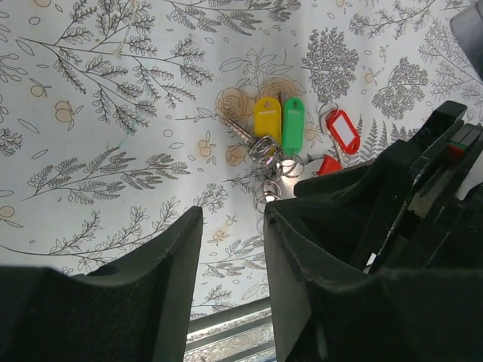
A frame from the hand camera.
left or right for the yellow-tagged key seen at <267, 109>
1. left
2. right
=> 2
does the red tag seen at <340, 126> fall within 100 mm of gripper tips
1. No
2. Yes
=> 1
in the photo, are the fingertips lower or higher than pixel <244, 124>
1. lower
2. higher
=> 1
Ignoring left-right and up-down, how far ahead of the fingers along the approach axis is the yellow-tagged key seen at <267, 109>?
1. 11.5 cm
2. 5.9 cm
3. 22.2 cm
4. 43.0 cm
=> 1
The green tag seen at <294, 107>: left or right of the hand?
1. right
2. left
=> 1
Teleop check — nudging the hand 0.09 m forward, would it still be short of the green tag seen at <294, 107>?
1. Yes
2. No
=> 1
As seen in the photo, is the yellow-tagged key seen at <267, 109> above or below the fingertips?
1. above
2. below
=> 1
